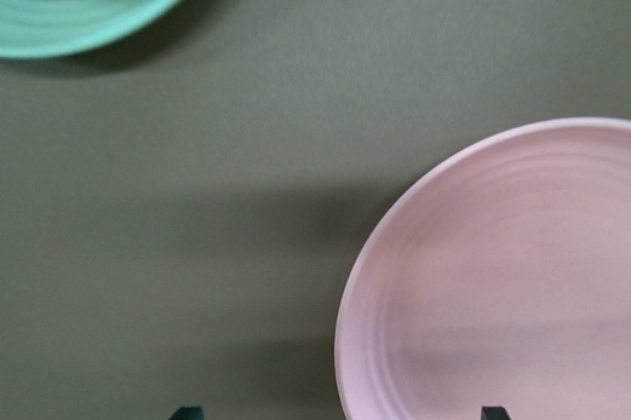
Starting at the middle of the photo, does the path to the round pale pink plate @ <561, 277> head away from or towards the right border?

Towards

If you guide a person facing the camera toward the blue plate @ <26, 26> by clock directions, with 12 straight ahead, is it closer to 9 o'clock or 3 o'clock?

3 o'clock

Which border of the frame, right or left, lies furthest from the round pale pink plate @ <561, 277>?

Left

